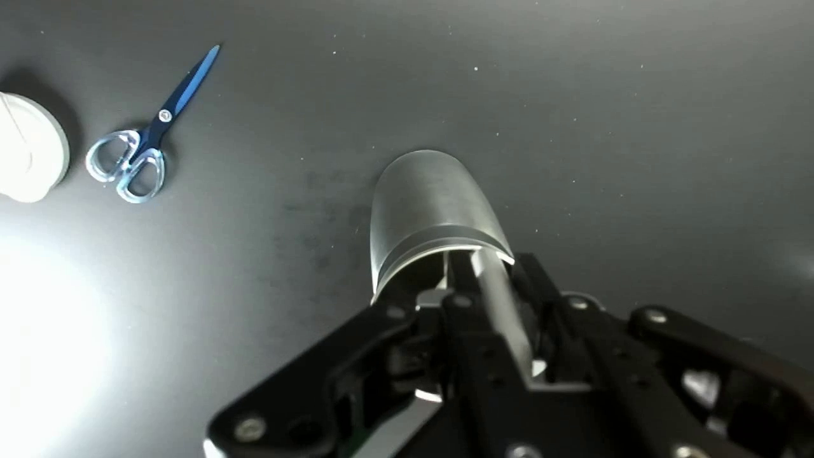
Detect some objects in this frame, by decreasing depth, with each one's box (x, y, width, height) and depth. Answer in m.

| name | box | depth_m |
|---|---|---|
| blue scissors | [85, 45, 135, 159] | 0.410 |
| white round container | [0, 92, 69, 111] | 0.401 |

